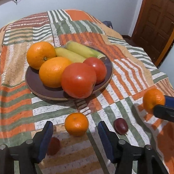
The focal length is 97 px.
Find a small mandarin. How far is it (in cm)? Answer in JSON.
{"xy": [76, 124], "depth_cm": 12.6}
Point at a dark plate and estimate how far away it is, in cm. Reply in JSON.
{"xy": [38, 85], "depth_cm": 17.6}
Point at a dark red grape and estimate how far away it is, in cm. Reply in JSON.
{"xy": [121, 126], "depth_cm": 12.7}
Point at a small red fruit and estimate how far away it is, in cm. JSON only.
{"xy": [53, 145], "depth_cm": 11.8}
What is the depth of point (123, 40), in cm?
36.2
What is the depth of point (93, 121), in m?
0.149
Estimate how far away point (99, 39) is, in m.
0.306
